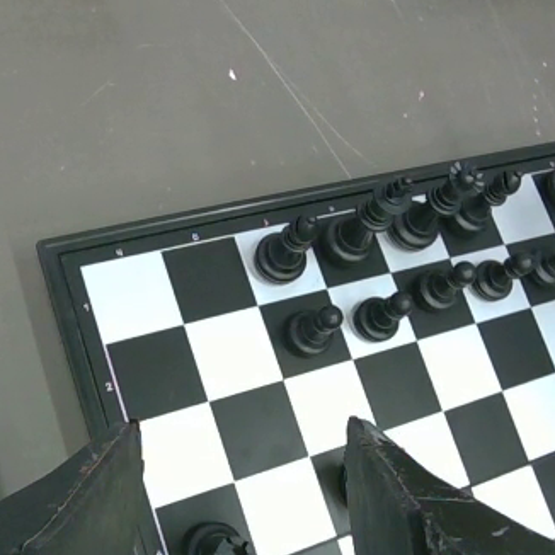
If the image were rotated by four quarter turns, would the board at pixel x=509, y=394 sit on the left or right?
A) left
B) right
B) right
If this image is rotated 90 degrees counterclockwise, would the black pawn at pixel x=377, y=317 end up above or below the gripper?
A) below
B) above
B) above
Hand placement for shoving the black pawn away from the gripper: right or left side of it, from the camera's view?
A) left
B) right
A) left
